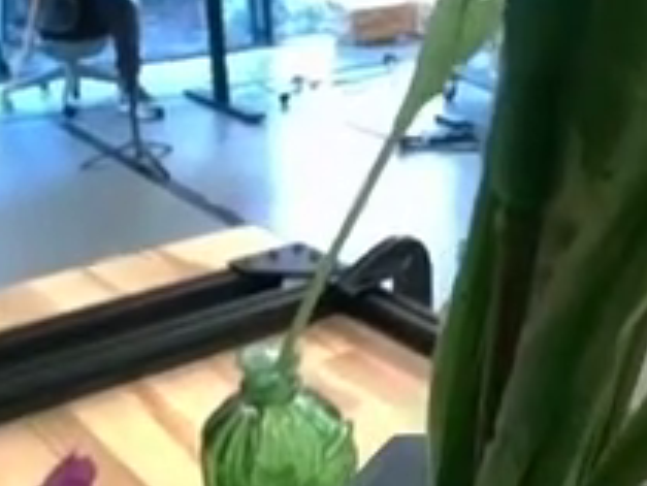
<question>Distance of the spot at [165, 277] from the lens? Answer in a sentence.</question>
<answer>In camera coordinates, the spot at [165, 277] has a depth of 70.7 cm.</answer>
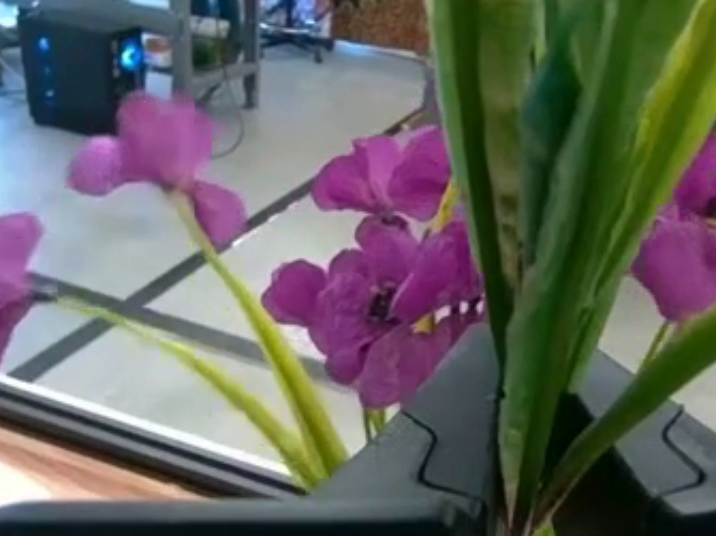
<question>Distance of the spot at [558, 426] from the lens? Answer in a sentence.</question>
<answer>In camera coordinates, the spot at [558, 426] has a depth of 8.2 cm.</answer>
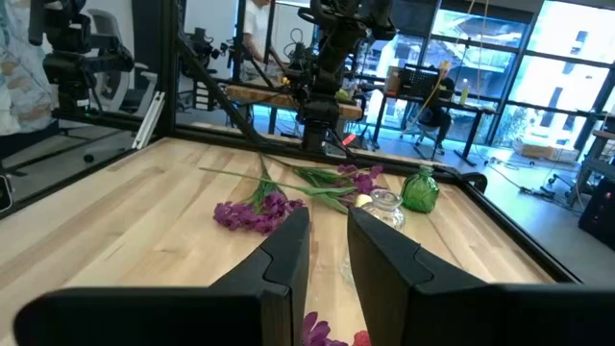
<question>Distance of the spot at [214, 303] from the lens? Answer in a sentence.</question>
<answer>In camera coordinates, the spot at [214, 303] has a depth of 3.4 cm.</answer>
